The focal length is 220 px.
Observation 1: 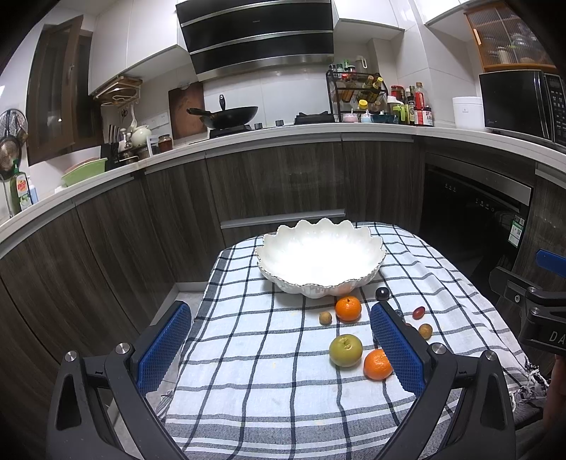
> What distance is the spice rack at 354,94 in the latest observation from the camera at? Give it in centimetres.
103.9 cm
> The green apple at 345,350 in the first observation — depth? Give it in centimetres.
25.4 cm
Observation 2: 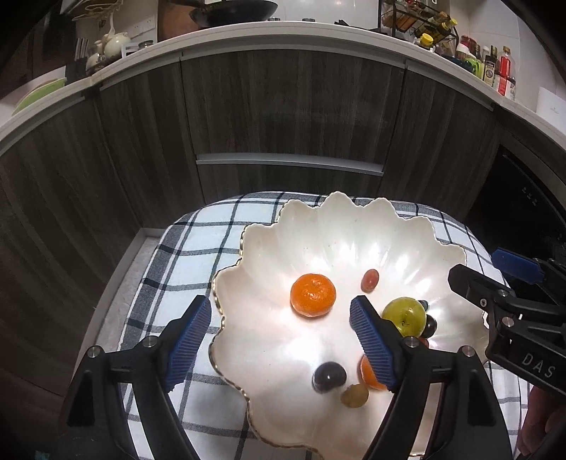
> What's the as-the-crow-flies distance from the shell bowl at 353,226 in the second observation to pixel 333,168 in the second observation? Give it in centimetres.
39.8 cm
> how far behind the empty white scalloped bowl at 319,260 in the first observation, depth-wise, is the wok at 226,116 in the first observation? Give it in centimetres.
40.5 cm
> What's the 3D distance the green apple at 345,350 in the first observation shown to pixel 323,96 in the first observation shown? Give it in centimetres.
142.2 cm
